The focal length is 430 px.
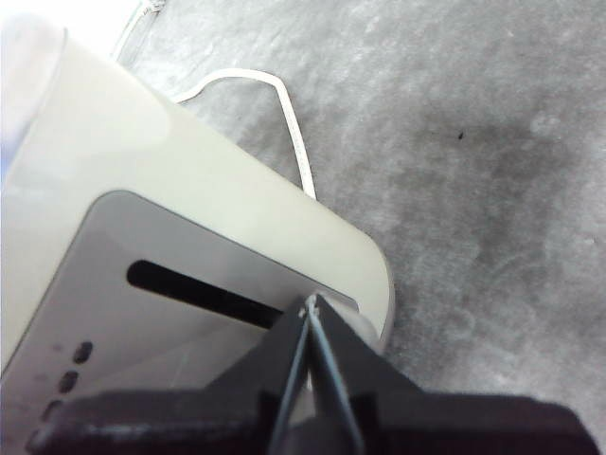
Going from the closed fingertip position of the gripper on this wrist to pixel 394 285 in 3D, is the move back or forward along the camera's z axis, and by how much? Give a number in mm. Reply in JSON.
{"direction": "forward", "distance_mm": 78}

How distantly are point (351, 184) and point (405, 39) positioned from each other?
0.354 ft

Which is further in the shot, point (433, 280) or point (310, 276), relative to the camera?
point (433, 280)

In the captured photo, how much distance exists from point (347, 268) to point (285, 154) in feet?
0.601

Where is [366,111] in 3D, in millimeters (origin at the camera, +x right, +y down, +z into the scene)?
(37, -76, 284)

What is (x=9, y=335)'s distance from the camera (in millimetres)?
90

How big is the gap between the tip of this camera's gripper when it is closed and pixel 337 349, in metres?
0.028

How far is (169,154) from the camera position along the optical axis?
4.52 inches

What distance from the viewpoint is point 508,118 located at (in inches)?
8.48

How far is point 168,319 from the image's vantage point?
0.367 feet

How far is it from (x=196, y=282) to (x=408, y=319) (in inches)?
4.77

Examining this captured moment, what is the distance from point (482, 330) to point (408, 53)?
18.4 centimetres

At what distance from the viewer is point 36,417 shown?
9.7cm

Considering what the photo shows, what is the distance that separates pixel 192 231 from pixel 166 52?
0.576 m

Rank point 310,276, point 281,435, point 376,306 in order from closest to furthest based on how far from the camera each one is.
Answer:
point 281,435
point 310,276
point 376,306

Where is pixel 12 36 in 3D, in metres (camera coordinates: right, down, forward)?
(-0.072, -0.046, 0.102)

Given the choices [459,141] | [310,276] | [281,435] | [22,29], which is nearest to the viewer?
[281,435]

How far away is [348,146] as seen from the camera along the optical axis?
0.925 feet

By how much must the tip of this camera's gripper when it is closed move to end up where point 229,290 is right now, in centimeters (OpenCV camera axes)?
(-2.5, -1.1, 0.1)

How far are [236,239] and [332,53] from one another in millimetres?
255

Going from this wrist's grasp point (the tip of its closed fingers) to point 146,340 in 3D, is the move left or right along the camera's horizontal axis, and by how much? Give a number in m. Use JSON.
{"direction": "left", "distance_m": 0.043}

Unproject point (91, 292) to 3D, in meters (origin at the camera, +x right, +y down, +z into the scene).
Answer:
(-0.050, 0.015, 0.098)

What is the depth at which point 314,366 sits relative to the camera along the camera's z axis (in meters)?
0.114

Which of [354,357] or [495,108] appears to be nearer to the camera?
[354,357]

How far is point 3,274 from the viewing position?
0.087m

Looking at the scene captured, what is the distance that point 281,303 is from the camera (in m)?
0.139

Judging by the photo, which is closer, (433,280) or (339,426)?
(339,426)
